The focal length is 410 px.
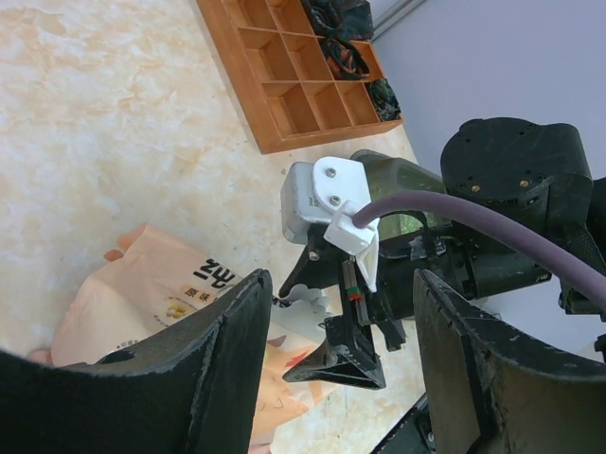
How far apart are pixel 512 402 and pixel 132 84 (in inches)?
21.07

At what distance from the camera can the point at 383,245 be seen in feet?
0.913

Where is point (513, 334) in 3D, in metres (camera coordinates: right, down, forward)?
(0.046, 0.023, 0.085)

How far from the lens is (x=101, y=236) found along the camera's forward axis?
428 mm

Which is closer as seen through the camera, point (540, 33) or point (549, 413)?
point (549, 413)

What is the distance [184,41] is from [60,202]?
0.288 metres

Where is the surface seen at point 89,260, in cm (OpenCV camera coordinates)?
(-20.5, 3.3, 41.5)

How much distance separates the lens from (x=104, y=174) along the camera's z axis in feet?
1.471

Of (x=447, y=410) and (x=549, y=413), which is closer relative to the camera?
(x=549, y=413)

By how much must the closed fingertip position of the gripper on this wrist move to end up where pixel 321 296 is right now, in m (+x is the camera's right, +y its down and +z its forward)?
(0.003, 0.044, 0.224)

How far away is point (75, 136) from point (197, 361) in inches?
17.28

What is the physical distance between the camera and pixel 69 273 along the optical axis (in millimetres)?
400

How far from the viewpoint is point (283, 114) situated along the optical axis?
647mm

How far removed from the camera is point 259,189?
0.577 meters

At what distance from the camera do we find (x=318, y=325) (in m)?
0.379

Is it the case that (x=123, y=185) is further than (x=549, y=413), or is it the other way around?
(x=123, y=185)

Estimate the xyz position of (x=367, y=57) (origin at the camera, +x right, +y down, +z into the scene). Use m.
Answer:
(0.130, -0.339, 0.806)

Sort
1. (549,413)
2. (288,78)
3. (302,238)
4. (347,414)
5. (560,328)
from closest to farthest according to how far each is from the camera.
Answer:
(549,413), (302,238), (347,414), (288,78), (560,328)

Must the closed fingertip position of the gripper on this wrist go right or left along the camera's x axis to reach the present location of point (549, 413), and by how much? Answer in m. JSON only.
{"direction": "right", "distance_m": 0.018}

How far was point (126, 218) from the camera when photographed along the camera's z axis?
44.9 cm

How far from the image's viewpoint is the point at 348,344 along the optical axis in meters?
0.229

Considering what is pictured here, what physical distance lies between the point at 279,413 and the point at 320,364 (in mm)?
135

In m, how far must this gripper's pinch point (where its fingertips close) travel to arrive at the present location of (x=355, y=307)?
0.101

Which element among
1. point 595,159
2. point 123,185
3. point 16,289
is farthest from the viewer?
point 595,159

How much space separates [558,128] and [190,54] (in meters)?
0.506

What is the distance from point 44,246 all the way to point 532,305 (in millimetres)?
887

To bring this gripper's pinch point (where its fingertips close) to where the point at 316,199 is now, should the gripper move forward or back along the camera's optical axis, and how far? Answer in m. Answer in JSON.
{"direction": "forward", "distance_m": 0.063}
